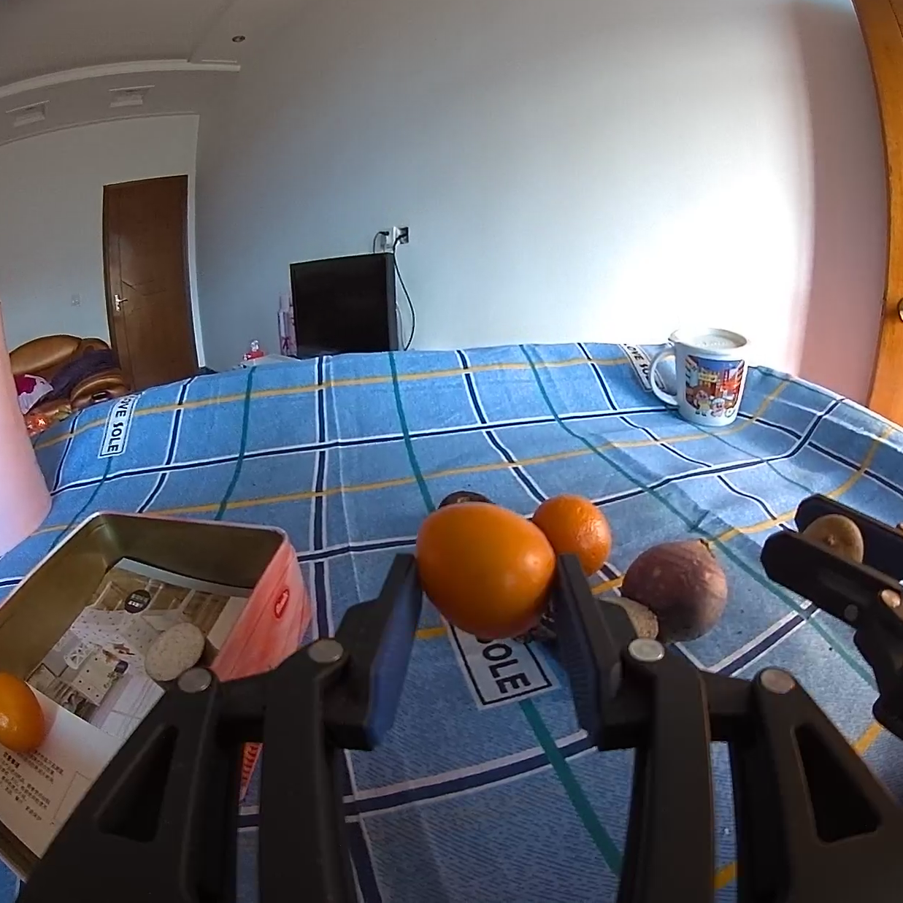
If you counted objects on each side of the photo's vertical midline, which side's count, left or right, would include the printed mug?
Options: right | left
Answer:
right
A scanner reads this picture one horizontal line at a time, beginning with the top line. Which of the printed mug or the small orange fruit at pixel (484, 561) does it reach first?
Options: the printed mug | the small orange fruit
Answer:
the printed mug
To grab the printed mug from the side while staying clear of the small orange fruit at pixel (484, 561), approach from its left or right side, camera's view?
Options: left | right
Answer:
right
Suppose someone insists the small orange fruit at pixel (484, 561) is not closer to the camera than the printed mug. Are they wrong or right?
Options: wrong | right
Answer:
wrong
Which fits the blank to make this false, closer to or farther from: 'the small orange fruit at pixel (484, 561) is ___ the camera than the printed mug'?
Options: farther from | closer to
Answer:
farther from
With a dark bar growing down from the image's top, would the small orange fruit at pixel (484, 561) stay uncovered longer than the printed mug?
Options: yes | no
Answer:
yes
